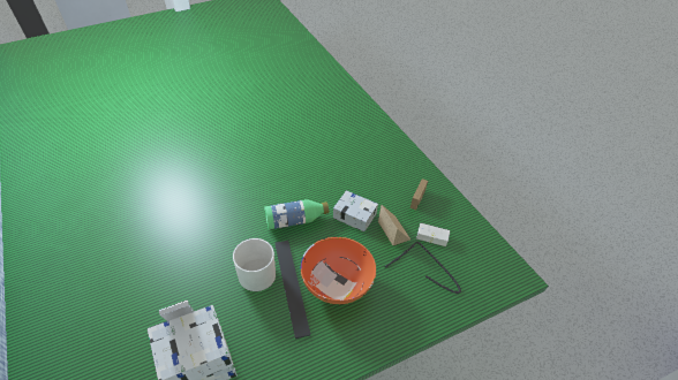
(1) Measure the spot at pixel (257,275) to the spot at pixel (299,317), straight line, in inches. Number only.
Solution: 5.1
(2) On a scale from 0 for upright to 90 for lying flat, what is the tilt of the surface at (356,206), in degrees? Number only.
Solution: 90
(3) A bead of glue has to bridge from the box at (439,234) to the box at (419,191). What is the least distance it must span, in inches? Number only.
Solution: 2.4
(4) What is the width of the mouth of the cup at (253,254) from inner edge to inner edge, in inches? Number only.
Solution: 3.4
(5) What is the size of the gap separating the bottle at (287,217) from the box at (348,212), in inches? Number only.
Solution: 0.5
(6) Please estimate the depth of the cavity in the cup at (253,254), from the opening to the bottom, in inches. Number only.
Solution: 3.1
